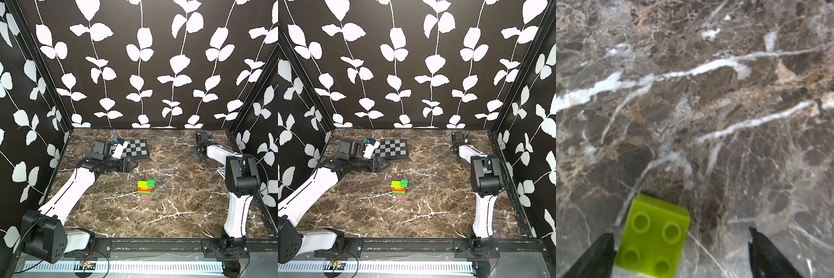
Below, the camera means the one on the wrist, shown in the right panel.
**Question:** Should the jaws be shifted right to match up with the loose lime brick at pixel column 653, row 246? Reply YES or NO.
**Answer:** NO

